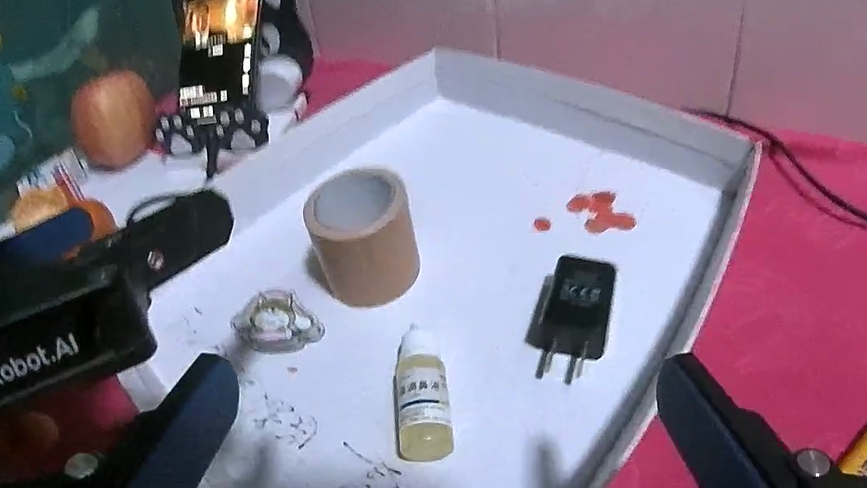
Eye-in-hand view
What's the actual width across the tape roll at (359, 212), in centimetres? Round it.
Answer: 5
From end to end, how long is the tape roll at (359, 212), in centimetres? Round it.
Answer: 7
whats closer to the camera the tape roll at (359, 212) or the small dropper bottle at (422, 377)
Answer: small dropper bottle
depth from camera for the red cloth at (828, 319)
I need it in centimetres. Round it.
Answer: 19
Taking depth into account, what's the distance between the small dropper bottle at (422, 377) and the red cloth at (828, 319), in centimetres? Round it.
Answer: 20
